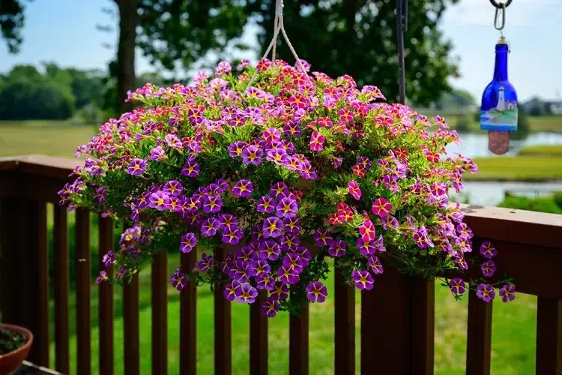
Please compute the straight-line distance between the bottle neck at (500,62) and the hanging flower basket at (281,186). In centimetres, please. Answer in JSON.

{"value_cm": 56.1}

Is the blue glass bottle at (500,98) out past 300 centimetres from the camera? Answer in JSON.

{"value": false}

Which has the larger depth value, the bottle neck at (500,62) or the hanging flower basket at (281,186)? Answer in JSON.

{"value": "bottle neck"}

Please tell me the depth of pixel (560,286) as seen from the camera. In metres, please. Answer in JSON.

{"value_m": 1.707}

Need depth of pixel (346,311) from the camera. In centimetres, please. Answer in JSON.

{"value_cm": 199.5}

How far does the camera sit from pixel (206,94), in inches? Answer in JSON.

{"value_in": 72.5}

